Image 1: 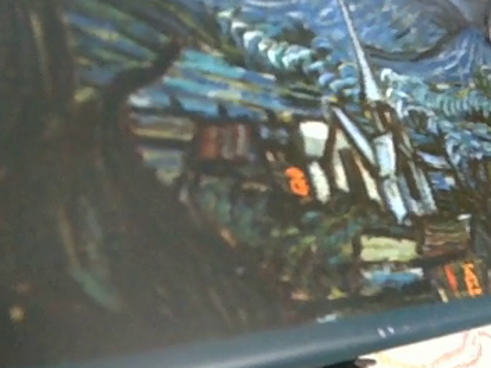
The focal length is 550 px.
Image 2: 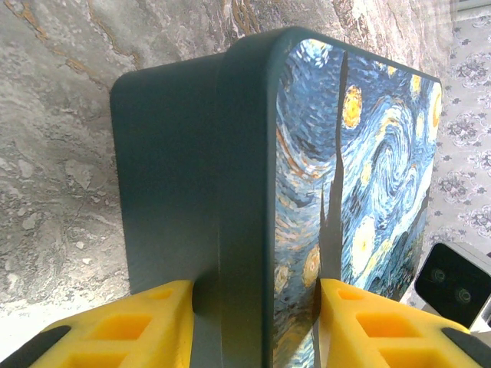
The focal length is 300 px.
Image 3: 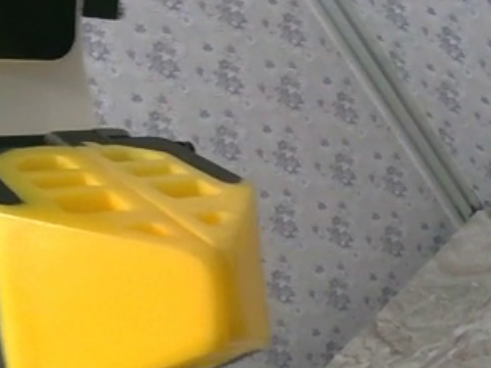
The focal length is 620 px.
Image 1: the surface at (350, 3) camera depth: 6.1 cm
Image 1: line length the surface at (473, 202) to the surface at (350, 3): 2.6 cm
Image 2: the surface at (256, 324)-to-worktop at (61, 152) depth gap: 2.8 cm
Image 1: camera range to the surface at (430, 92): 6.4 cm
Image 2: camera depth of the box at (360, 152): 9.7 cm
